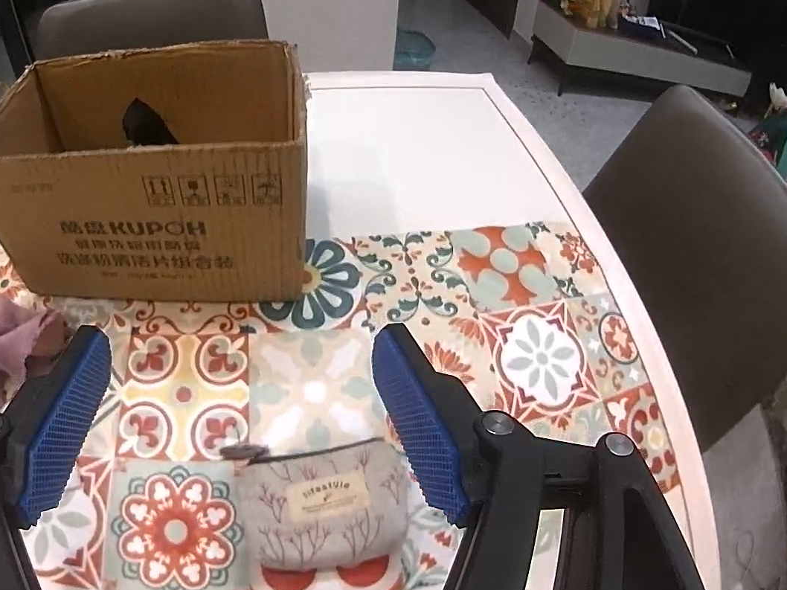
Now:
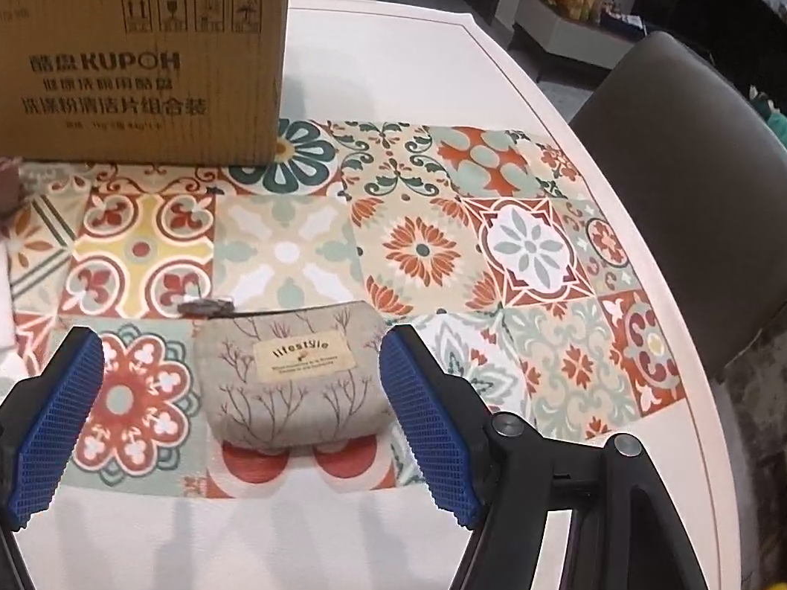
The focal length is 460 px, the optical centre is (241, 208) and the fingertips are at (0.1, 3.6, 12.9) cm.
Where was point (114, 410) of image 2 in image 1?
[172, 539]
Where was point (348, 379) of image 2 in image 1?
[364, 516]
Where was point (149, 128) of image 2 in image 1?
[182, 278]
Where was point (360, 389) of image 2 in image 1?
[374, 526]
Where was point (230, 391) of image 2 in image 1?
[267, 534]
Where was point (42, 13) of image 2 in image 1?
[65, 186]
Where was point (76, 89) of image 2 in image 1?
[107, 248]
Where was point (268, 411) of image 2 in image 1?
[297, 550]
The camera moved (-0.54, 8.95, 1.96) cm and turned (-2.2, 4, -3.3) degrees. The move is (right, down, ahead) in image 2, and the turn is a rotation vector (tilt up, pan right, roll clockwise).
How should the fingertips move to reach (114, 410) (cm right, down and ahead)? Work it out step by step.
In image 1: (172, 539)
Lens distortion: too large to triangulate
Depth ≈ 21.1 cm
Right of the camera ≈ -6.4 cm
Down from the camera ≈ 10.2 cm
Offset = (right, down, depth) - fingertips = (-6.4, 10.2, 21.1) - (0.1, 3.6, 12.9) = (-6.5, 6.6, 8.2) cm
Would the fingertips close on that exact spot? no
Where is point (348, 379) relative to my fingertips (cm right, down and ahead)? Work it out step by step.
In image 1: (364, 516)
Lens distortion: too large to triangulate
Depth ≈ 20.0 cm
Right of the camera ≈ 5.0 cm
Down from the camera ≈ 7.9 cm
Offset = (right, down, depth) - fingertips = (5.0, 7.9, 20.0) - (0.1, 3.6, 12.9) = (4.9, 4.3, 7.1) cm
Would the fingertips close on that exact spot? no
